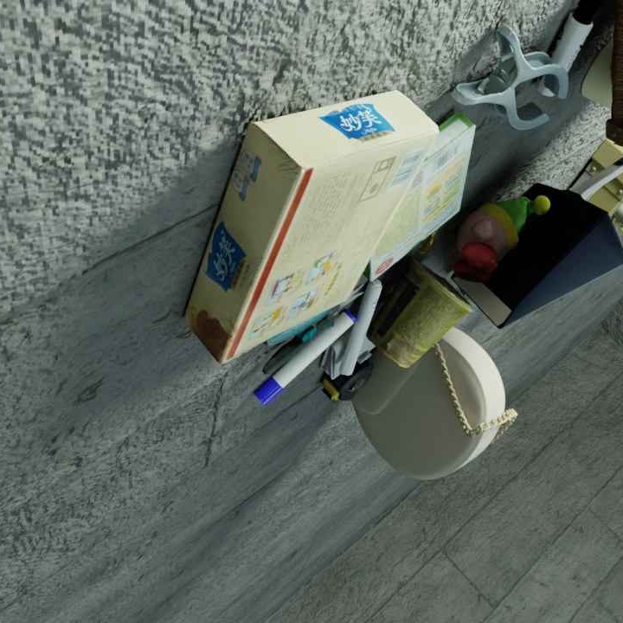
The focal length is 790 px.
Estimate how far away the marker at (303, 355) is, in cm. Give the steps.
Opposite edges: (258, 399), (352, 315)
Real size parallel to the image plane ~ 14.5 cm
Size in the image = sqrt((352 - 258)**2 + (399 - 315)**2) = 126 px
Depth = focal length * real size / size in the image = 790 * 14.5 / 126 = 90.9 cm
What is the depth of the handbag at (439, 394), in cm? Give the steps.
Opposite edges: (363, 433), (502, 380)
Real size parallel to the image plane ~ 20.9 cm
Size in the image = sqrt((502 - 363)**2 + (433 - 380)**2) = 149 px
Depth = focal length * real size / size in the image = 790 * 20.9 / 149 = 110.8 cm
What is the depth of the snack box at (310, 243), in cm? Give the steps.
Opposite edges: (362, 97), (222, 362)
Real size parallel to the image plane ~ 23.6 cm
Size in the image = sqrt((362 - 222)**2 + (362 - 97)**2) = 300 px
Depth = focal length * real size / size in the image = 790 * 23.6 / 300 = 62.1 cm
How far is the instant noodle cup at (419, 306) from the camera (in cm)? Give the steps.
Opposite edges: (446, 279), (382, 353)
Real size parallel to the image plane ~ 11.7 cm
Size in the image = sqrt((446 - 382)**2 + (353 - 279)**2) = 98 px
Depth = focal length * real size / size in the image = 790 * 11.7 / 98 = 94.3 cm
